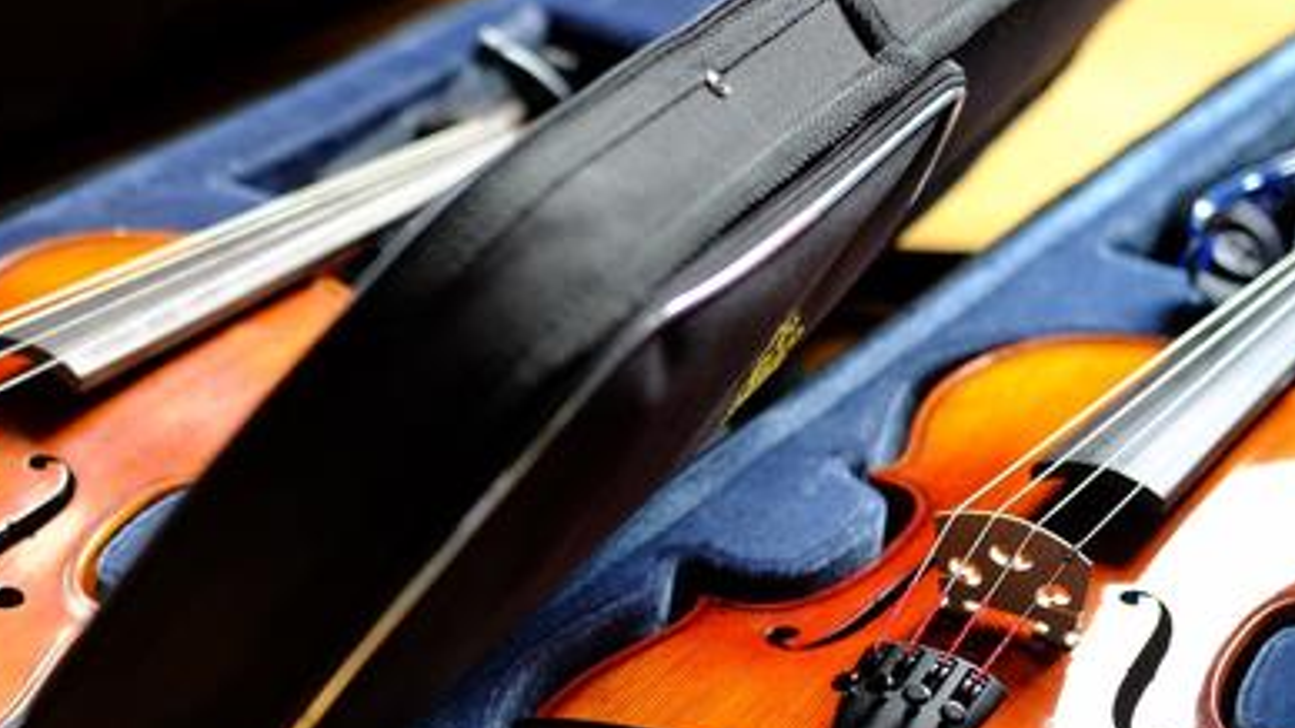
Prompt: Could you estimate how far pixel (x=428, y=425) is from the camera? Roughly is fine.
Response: 39 in.

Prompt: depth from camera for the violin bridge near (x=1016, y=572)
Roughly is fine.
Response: 47 in.

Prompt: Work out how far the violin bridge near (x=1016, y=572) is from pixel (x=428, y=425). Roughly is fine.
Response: 10 in.

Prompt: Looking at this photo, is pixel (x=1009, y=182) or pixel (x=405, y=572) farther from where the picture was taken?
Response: Pixel (x=1009, y=182).

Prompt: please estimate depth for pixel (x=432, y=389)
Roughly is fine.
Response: 39 in.

